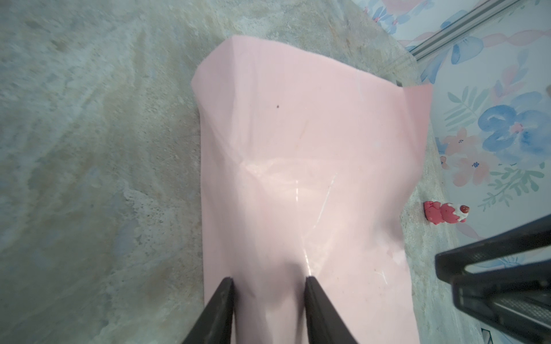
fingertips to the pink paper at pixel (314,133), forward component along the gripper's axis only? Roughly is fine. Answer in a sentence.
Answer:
The along-axis distance from the fingertips to the pink paper at pixel (314,133) works out to 4 centimetres.
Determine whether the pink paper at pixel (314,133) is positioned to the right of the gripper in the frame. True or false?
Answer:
True.
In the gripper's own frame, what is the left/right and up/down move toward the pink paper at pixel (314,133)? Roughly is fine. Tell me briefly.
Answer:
Shift 2 centimetres right and 6 centimetres up.
